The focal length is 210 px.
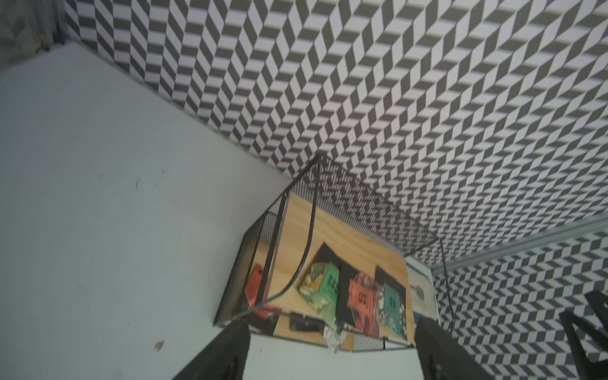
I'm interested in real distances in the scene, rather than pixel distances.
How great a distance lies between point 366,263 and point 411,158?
0.898ft

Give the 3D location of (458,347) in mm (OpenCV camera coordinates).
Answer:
(50, 49, 72)

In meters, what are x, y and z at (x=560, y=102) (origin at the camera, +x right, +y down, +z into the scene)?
(0.458, -0.164, 0.392)

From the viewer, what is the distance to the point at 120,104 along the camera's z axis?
39.9 centimetres

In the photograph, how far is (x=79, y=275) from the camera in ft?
0.897

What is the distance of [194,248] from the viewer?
14.55 inches

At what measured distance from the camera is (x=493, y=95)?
1.295ft

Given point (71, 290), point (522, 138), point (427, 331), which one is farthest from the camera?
point (522, 138)

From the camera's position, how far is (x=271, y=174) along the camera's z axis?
57.2cm

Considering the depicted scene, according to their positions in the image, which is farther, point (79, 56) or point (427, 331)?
point (79, 56)

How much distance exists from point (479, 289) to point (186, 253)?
951mm

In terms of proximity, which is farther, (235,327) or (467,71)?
(467,71)

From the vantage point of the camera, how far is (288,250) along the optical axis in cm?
28.4

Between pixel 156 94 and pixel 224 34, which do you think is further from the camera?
pixel 156 94

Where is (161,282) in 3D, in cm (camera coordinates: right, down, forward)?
(-22.9, 12.3, 32.1)

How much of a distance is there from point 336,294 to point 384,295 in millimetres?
111

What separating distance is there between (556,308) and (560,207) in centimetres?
27.7

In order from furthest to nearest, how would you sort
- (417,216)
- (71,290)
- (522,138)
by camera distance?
1. (417,216)
2. (522,138)
3. (71,290)

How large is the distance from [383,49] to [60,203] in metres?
0.530

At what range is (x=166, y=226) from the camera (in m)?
0.357

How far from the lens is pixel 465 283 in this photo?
2.675ft

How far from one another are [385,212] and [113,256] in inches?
24.72

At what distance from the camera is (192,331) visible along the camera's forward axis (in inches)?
12.65
